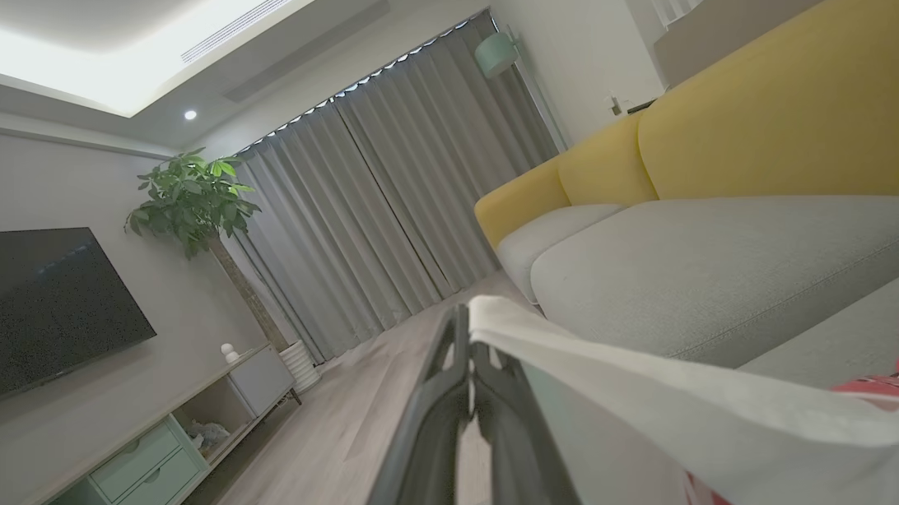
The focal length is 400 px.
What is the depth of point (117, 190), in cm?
260.3
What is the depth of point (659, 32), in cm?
164.2
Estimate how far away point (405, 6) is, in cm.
325.9
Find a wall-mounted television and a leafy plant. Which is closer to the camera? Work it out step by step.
Wall-mounted television: pixel (43, 313), depth ≈ 171.1 cm
Leafy plant: pixel (196, 206), depth ≈ 273.3 cm
Depths: 171.1 < 273.3
Answer: wall-mounted television
